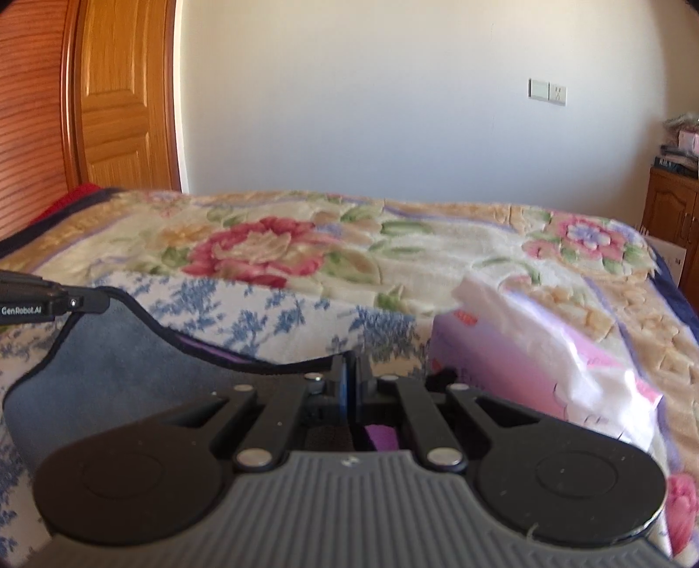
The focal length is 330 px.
Between pixel (489, 381) and the pink-white plastic packet at (524, 362), the distance is 1.0 inches.
From the camera's viewpoint, the farther of pixel (556, 315) and the pink-white plastic packet at (524, 362) is pixel (556, 315).
Seen from the camera, pixel (228, 444) lies at a depth of 2.5 inches.
Out of pixel (489, 381) and pixel (493, 445), closest to the camera is pixel (493, 445).
From where the picture was taken, pixel (194, 64) is about 53.8 inches away.
Pixel (247, 54) lies at roughly 50.5 inches from the camera.
Relative to the camera, pixel (545, 126) sits at a depth of 42.2 inches.
